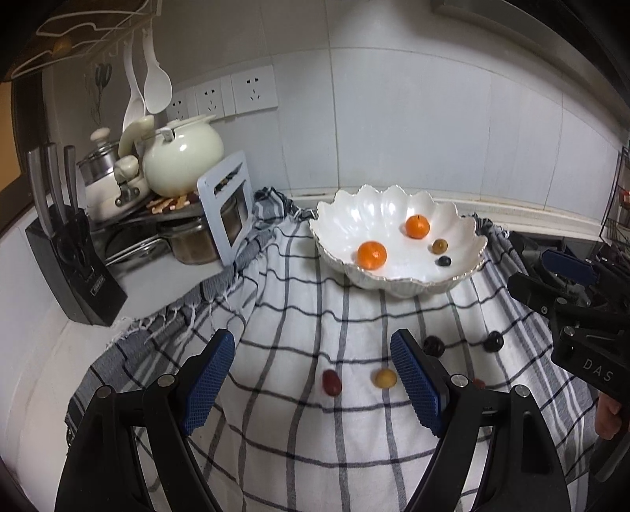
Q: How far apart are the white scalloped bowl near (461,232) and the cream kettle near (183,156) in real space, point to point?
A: 48.4 cm
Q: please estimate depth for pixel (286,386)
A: 24.1 cm
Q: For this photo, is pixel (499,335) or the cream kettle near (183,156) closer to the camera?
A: pixel (499,335)
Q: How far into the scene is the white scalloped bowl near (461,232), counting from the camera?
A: 36.6 cm
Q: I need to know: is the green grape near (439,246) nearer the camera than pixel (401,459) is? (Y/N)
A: N
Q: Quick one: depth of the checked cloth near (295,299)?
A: 33.8 cm
